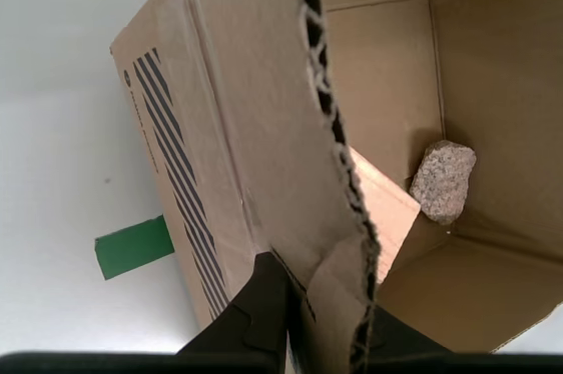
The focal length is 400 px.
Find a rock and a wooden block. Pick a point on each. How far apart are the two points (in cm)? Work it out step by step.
Rock: pixel (439, 185), depth: about 30.8 cm
Wooden block: pixel (393, 208), depth: about 25.5 cm
Difference across the image: about 5.8 cm
Depth difference = 30.8 - 25.5 = 5.3 cm
Distance = sqrt(difference across the image^2 + depth difference^2) = sqrt(5.8^2 + 5.3^2) = 7.9 cm
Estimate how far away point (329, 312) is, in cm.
7.2
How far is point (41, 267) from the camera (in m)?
0.207
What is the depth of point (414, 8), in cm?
29.2
